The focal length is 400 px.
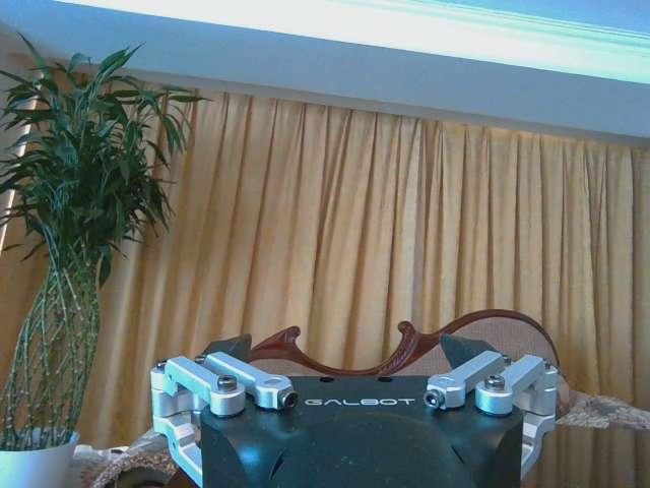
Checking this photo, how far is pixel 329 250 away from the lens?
2.59 m

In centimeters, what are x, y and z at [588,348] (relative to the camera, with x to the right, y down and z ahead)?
(170.1, 63.9, 257.6)

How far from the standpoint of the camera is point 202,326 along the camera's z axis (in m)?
2.44

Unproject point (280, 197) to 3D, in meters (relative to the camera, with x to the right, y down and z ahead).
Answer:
(-0.299, -0.339, 2.606)

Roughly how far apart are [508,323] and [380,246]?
0.90 metres

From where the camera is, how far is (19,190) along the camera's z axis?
1.73m

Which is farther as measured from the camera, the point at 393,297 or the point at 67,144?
the point at 393,297

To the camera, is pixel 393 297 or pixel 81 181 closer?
pixel 81 181

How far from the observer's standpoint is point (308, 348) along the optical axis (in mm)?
2474

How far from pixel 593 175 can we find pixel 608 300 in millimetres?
882

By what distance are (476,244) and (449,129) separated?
0.82 m

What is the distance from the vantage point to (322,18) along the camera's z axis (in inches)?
74.44

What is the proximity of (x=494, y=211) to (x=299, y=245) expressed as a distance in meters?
1.35

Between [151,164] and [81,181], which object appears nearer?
[81,181]

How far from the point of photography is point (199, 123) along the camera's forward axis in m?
2.61

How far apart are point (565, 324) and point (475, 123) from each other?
1.50 meters

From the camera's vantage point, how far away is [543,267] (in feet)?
8.84

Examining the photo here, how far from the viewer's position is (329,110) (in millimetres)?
2707

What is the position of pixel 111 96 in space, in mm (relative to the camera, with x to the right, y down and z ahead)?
(-1055, -752, 1941)

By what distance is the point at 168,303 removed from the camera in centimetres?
242.5

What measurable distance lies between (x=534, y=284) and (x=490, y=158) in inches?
35.96
